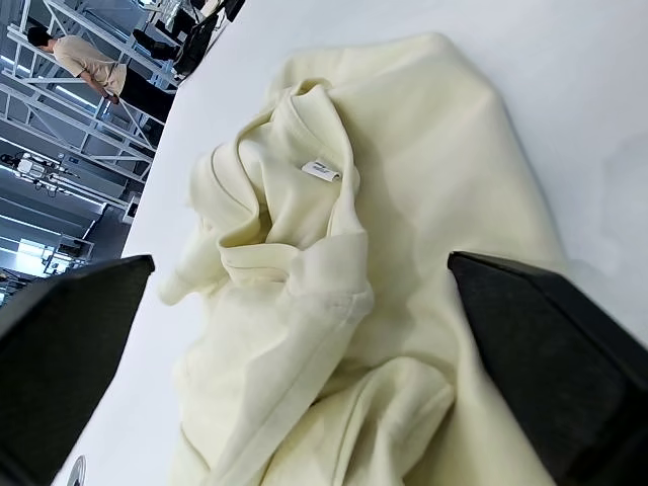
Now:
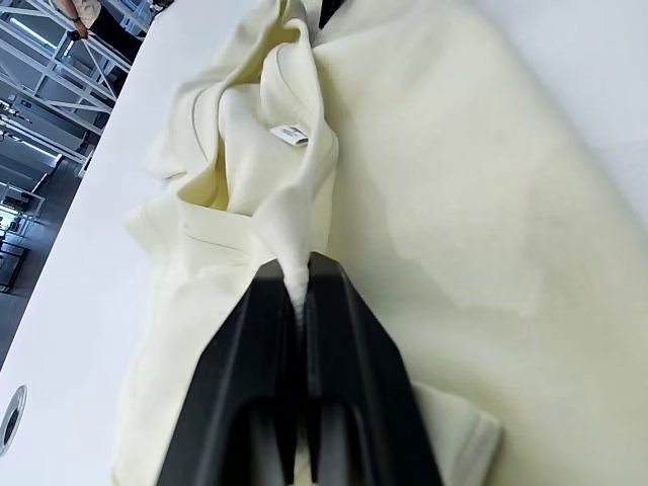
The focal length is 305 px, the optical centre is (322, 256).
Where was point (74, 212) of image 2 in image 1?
hidden
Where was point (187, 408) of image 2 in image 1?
on the gripper
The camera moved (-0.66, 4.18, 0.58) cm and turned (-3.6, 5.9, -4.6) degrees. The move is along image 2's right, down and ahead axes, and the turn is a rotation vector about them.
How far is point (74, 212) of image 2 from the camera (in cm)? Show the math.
Match in image 1: hidden, so can't triangulate
Depth ≈ 45.5 cm
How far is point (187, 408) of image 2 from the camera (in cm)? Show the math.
Match in image 1: it moves with the camera, so can't triangulate
Depth ≈ 5.8 cm
